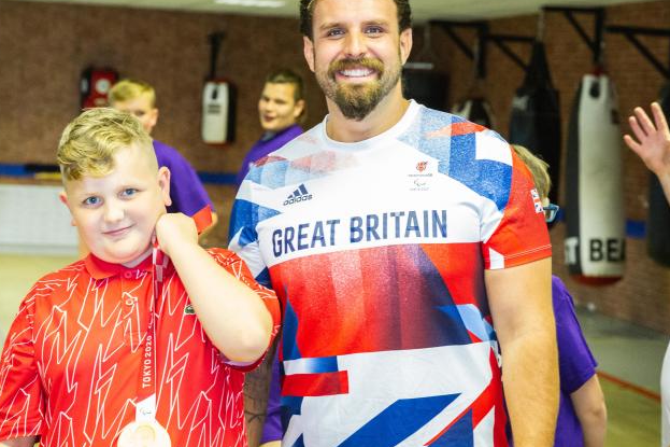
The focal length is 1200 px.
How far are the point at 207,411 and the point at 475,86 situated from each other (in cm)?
1131

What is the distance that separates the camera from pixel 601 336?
9971mm

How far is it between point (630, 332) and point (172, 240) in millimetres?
8924

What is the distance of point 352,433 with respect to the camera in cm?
197

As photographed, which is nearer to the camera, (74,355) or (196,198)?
(74,355)

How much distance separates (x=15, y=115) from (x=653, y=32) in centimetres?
795

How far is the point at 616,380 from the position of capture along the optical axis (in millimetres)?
8054

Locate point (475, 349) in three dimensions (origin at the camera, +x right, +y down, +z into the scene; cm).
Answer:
(23, 21, 197)

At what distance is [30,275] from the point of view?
11888 mm

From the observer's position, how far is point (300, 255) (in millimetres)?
2020

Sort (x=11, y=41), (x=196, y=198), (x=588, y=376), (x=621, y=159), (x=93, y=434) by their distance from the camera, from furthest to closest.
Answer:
(x=11, y=41)
(x=621, y=159)
(x=196, y=198)
(x=588, y=376)
(x=93, y=434)

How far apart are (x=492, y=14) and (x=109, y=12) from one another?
4.82 m

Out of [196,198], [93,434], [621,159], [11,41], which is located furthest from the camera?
[11,41]

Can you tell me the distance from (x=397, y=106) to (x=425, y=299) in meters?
0.35

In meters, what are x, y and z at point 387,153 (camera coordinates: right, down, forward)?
(0.09, -0.12, 2.04)

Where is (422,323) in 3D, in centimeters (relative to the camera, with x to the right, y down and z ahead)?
(14, 16, 195)

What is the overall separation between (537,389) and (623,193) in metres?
8.24

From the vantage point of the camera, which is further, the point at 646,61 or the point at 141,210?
the point at 646,61

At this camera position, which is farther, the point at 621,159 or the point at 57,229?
the point at 57,229

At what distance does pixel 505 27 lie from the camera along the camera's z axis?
13438 mm

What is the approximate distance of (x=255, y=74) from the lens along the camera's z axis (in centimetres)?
1529

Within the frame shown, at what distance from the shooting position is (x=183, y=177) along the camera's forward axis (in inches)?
172

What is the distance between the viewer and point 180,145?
595 inches
